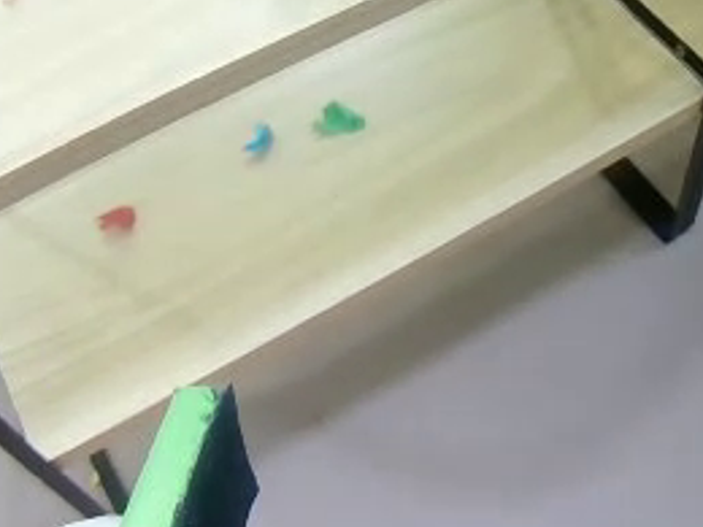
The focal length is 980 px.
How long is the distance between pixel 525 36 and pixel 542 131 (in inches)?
2.68

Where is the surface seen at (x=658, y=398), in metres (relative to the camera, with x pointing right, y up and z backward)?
(0.190, -0.088, -0.591)

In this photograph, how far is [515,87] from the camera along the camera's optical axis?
52.4 centimetres

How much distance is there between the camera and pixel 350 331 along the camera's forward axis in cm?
63.9

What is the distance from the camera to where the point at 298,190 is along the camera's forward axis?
50.7 centimetres

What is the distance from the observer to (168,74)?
31.6 cm

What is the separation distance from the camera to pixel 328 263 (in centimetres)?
48.3

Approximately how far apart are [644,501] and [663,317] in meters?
0.126

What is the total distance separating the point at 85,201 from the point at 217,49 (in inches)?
8.93

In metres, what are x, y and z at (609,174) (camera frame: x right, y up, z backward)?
(0.182, 0.062, -0.674)

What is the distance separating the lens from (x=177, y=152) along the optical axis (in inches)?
20.77

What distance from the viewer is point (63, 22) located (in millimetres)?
334

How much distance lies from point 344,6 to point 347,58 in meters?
0.228

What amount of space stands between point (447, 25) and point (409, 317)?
0.634 feet

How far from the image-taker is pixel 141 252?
1.637ft

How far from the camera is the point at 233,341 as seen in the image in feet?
1.537

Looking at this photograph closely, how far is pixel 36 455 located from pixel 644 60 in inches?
15.04

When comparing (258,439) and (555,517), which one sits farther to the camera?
(258,439)

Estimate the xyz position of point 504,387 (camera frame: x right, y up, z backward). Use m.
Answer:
(0.094, -0.079, -0.608)

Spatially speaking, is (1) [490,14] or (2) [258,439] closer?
(1) [490,14]
